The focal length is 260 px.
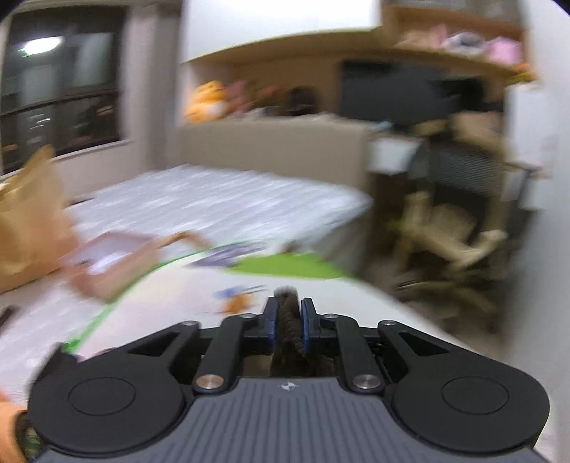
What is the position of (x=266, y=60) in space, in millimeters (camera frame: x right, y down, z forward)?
(-174, -1401, 1736)

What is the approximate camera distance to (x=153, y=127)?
232.0 cm

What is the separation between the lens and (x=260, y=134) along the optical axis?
1.42 m

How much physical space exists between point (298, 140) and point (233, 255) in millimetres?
932

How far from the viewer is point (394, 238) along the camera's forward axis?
1691 millimetres

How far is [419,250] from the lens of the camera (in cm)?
107.7

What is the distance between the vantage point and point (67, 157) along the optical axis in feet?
5.68

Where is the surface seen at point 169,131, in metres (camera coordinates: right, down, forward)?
(-1.240, -1.134, 2.425)

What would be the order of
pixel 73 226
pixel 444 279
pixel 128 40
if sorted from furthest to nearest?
pixel 128 40 → pixel 444 279 → pixel 73 226

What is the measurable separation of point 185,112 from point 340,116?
1197 mm

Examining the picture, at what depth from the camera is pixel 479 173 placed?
0.90 meters

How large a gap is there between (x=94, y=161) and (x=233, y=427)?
9.042ft

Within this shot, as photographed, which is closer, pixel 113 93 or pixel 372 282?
pixel 372 282

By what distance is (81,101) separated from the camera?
66.33 inches

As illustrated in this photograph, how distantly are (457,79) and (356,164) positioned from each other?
63.5 cm

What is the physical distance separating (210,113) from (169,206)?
115.2 centimetres

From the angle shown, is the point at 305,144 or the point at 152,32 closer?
the point at 305,144

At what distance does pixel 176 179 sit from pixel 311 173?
0.77m

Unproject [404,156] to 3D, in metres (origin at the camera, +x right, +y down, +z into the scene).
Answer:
(0.537, -0.391, 1.122)

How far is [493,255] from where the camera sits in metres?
0.77

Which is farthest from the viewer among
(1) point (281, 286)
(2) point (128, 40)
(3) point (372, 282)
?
(2) point (128, 40)

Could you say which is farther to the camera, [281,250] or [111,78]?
[111,78]

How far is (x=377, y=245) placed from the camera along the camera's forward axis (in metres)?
1.62
